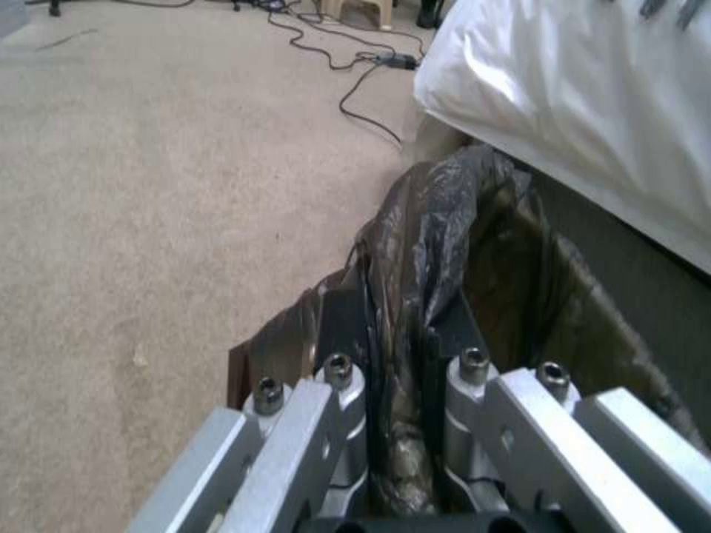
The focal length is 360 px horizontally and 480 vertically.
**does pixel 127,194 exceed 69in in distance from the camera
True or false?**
false

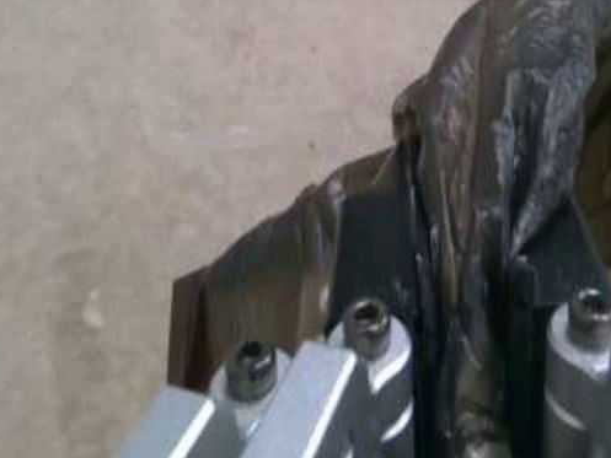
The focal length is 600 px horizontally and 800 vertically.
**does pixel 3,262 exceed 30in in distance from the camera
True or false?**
false

